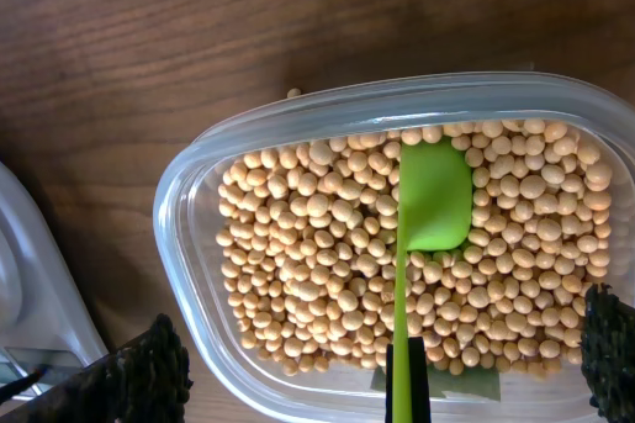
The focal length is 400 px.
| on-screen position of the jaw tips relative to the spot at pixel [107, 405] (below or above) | Above |
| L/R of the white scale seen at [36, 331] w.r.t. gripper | Left |
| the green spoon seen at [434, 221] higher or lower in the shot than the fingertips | Higher |
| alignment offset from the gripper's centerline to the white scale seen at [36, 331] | Left by 22.4 cm and down by 12.0 cm |
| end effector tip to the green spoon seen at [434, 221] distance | 5.2 cm |
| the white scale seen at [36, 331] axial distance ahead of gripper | 13.2 cm |
